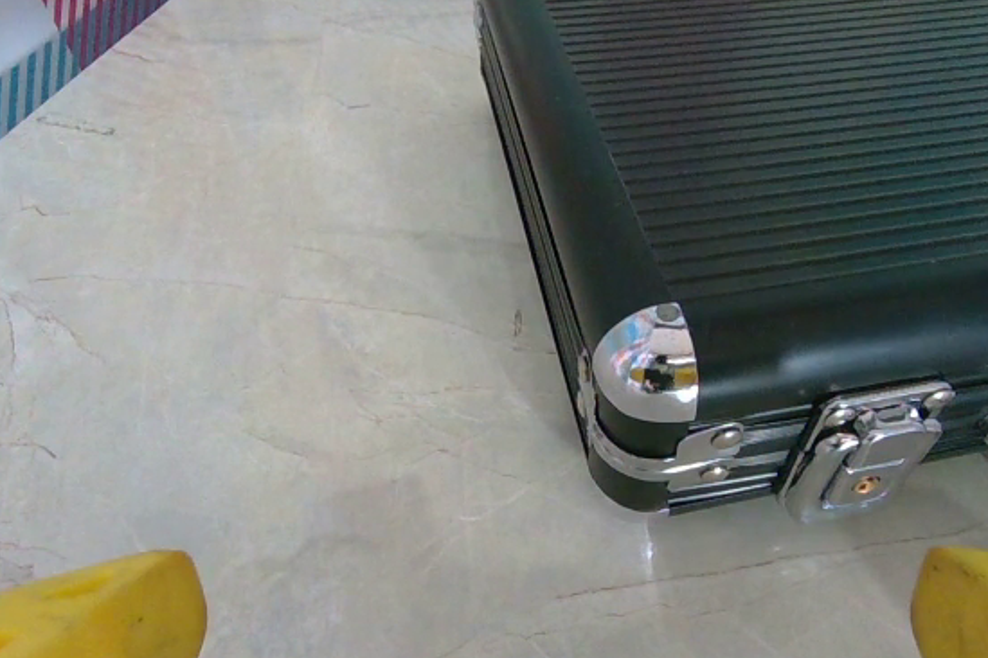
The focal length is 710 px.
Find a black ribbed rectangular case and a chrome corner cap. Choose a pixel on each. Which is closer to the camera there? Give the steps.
Black ribbed rectangular case: at (817, 137), depth ≈ 15.8 cm
Chrome corner cap: at (645, 374), depth ≈ 12.3 cm
Depths: 12.3 < 15.8
Answer: chrome corner cap
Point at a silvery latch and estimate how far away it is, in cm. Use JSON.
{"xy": [873, 437], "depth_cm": 13.2}
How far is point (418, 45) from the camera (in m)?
0.32
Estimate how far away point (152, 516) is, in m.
0.17
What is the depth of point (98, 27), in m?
0.39
